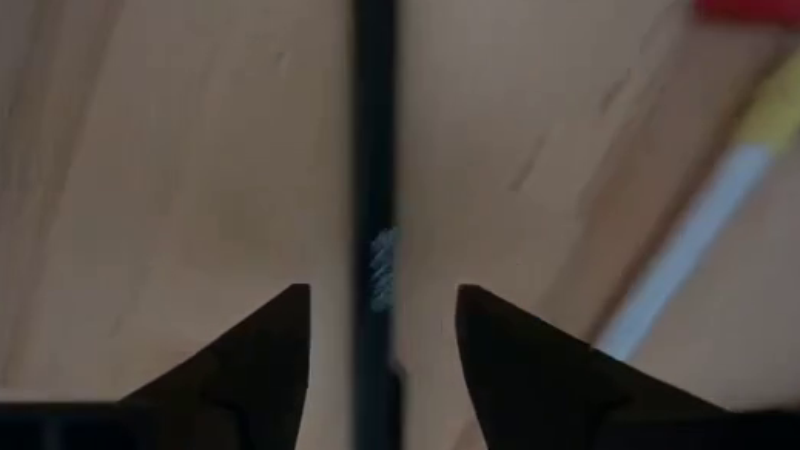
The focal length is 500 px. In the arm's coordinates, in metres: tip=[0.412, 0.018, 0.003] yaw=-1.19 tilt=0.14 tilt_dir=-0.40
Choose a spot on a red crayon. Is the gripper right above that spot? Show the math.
Red crayon: pixel (760, 2)
Where the gripper would land: (389, 305)
Error right in the picture ~ 0.076 m
Error up in the picture ~ 0.064 m
Picture right, in the arm's axes = (cos(yaw), sin(yaw)) = (cos(-1.19), sin(-1.19)) = (0.372, -0.928)
Picture up, in the arm's axes = (-sin(yaw), cos(yaw)) = (0.928, 0.372)
Move = error right * picture right + error up * picture up = 0.076 * (0.372, -0.928) + 0.064 * (0.928, 0.372) = (0.088, -0.047) m
New position = tip + move = (0.412, 0.018) + (0.088, -0.047) = (0.500, -0.029) m
Length of the move = sqrt(0.088**2 + (-0.047)**2) = 0.100 m
Lined up (within 0.02 m)? 0.100 >= 0.02, so no
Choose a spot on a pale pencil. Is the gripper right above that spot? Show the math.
Pale pencil: pixel (691, 238)
Where the gripper would land: (389, 305)
Error right in the picture ~ 0.075 m
Error up in the picture ~ 0.012 m
Picture right, in the arm's axes = (cos(yaw), sin(yaw)) = (cos(-1.19), sin(-1.19)) = (0.372, -0.928)
Picture up, in the arm's axes = (-sin(yaw), cos(yaw)) = (0.928, 0.372)
Move = error right * picture right + error up * picture up = 0.075 * (0.372, -0.928) + 0.012 * (0.928, 0.372) = (0.039, -0.065) m
New position = tip + move = (0.412, 0.018) + (0.039, -0.065) = (0.451, -0.047) m
Length of the move = sqrt(0.039**2 + (-0.065)**2) = 0.076 m
Lined up (within 0.02 m)? 0.076 >= 0.02, so no
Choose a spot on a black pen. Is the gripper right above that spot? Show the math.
Black pen: pixel (375, 145)
Where the gripper would land: (389, 305)
Error right in the picture ~ -0.004 m
Error up in the picture ~ 0.036 m
Picture right, in the arm's axes = (cos(yaw), sin(yaw)) = (cos(-1.19), sin(-1.19)) = (0.372, -0.928)
Picture up, in the arm's axes = (-sin(yaw), cos(yaw)) = (0.928, 0.372)
Move = error right * picture right + error up * picture up = -0.004 * (0.372, -0.928) + 0.036 * (0.928, 0.372) = (0.032, 0.017) m
New position = tip + move = (0.412, 0.018) + (0.032, 0.017) = (0.444, 0.035) m
Length of the move = sqrt(0.032**2 + 0.017**2) = 0.036 m
Lined up (within 0.02 m)? 0.036 >= 0.02, so no
